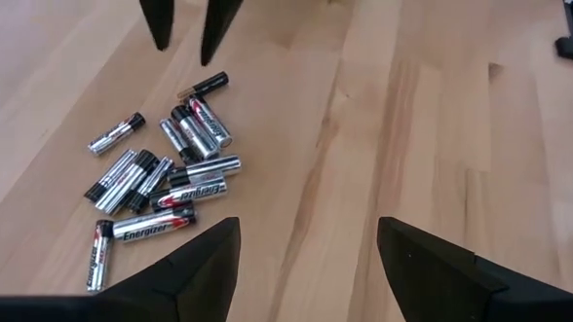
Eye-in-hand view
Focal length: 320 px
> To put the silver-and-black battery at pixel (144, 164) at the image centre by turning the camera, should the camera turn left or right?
Left
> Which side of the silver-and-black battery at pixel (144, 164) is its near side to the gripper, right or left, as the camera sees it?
Right
